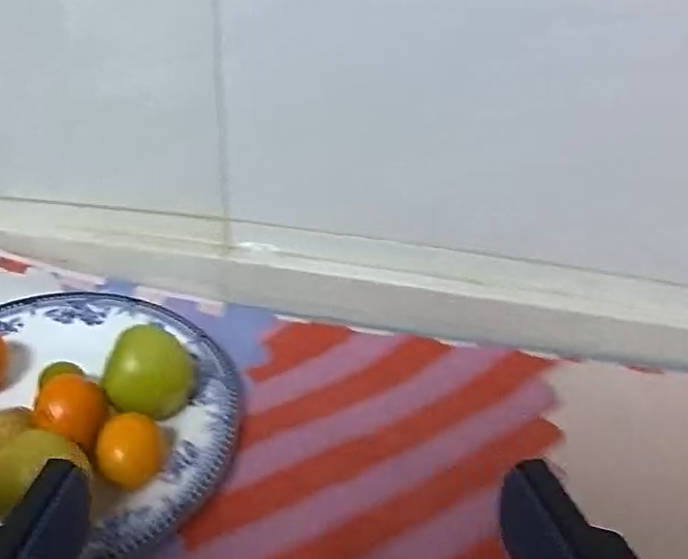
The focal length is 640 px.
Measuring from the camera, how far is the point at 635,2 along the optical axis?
0.272 m

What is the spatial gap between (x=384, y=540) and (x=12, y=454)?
0.169m

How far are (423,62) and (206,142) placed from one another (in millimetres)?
135

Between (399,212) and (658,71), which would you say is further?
(399,212)

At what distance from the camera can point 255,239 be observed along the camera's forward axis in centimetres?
39.1

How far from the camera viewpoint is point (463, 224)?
0.360m

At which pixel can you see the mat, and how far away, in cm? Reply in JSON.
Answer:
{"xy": [493, 458], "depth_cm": 31.2}

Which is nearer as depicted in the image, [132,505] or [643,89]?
[132,505]

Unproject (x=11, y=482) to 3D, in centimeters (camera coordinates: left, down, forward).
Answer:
(13.9, 8.6, 23.2)

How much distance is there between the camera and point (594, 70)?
11.65 inches

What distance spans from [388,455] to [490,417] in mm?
64

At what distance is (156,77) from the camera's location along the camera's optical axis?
1.134 feet

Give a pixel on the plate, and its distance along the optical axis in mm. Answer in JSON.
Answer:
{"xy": [204, 406], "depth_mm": 323}

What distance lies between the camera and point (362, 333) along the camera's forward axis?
1.242 ft

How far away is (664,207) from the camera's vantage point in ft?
1.068

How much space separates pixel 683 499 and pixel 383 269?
0.714 feet

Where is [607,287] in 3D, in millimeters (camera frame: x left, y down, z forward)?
(-157, 4, 357)

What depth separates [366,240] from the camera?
377mm
